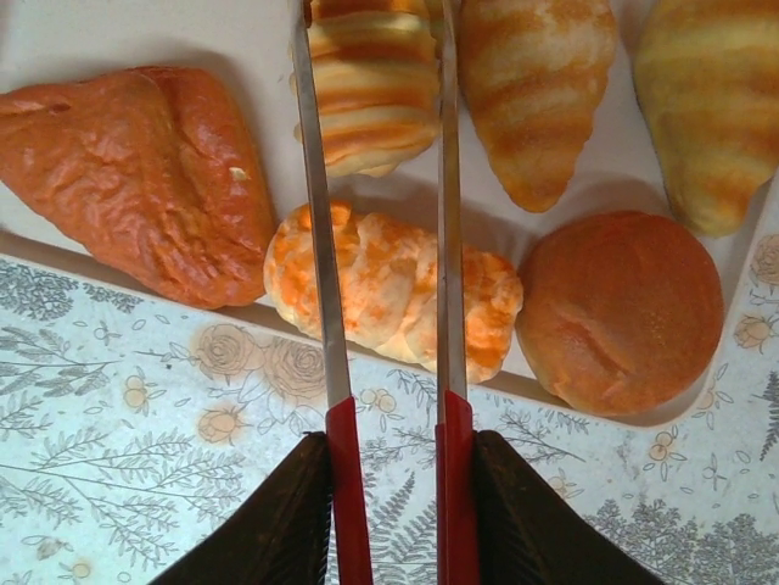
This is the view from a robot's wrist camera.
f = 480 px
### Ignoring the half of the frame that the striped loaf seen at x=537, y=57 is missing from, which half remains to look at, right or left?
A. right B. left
A

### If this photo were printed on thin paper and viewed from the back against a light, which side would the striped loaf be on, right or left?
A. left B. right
A

